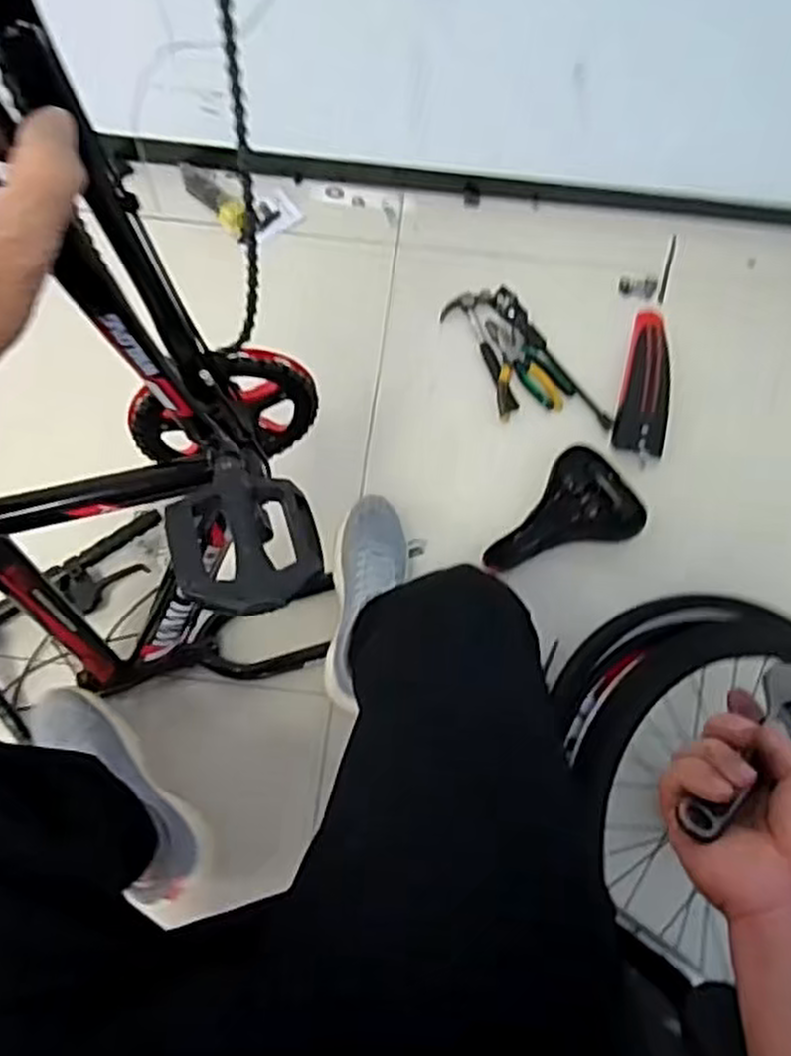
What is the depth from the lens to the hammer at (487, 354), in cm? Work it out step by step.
Edges: (468, 292), (502, 420)
True size across the line of sight ~ 21.8 cm
Size in the image = sqrt((502 - 468)**2 + (420 - 292)**2) = 132 px
Focal length ~ 780 px
Depth = focal length * true size / size in the image = 780 * 21.8 / 132 = 128.8 cm
